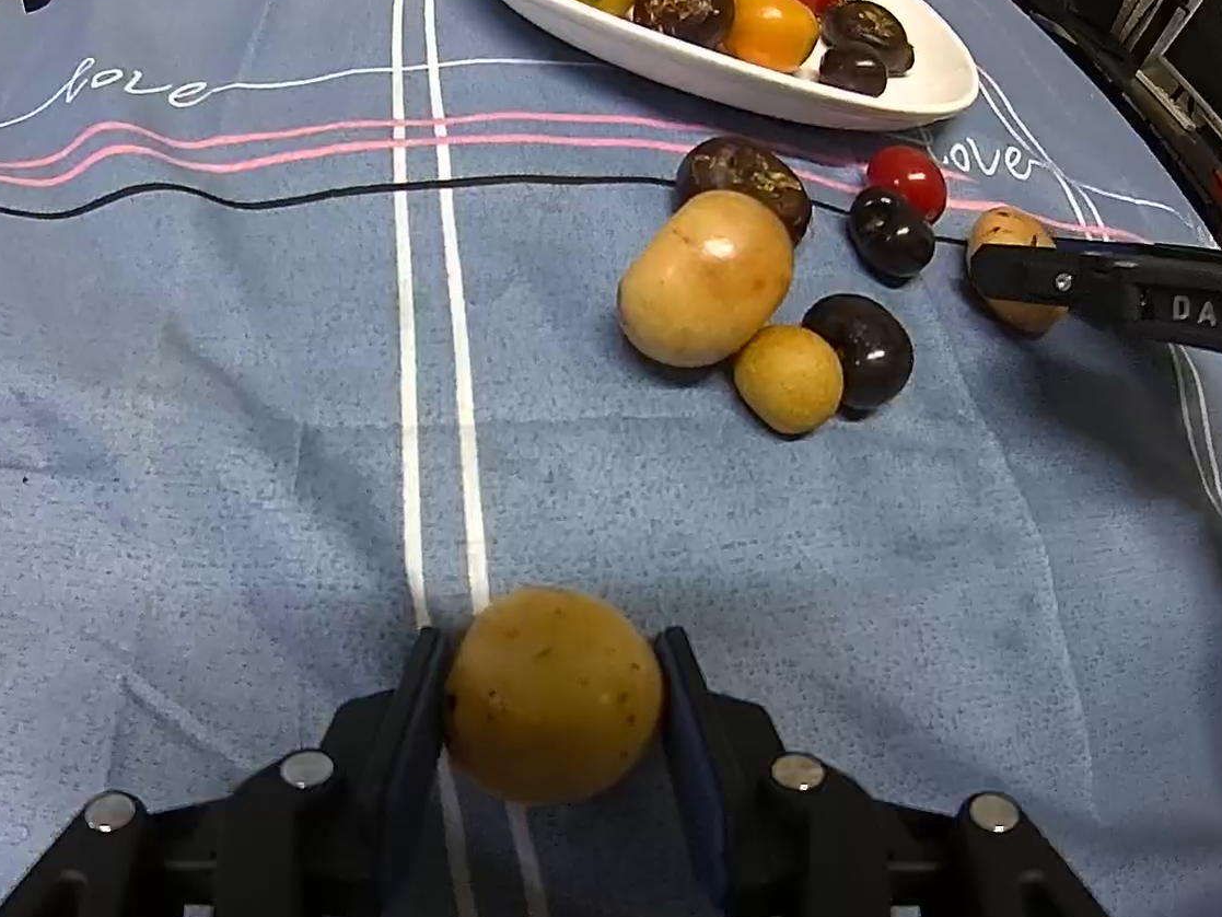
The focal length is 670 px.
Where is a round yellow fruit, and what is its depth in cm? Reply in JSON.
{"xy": [551, 695], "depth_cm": 9.6}
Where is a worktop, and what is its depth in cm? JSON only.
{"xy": [111, 390], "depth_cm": 13.7}
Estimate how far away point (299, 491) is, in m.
0.14
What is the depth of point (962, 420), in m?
0.17
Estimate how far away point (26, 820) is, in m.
0.09
